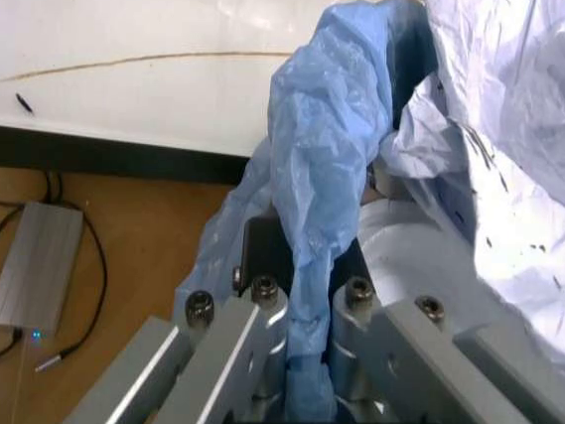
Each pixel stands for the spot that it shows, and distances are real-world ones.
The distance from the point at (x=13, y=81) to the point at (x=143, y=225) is 867 mm.
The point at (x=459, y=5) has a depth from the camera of 116 mm.
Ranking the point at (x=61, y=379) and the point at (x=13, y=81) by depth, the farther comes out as the point at (x=61, y=379).
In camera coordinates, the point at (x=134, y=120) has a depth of 163 mm.
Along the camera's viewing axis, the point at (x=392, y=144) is 107 mm out.
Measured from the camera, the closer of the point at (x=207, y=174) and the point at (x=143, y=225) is the point at (x=207, y=174).
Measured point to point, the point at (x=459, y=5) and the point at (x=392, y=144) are 48 mm apart.
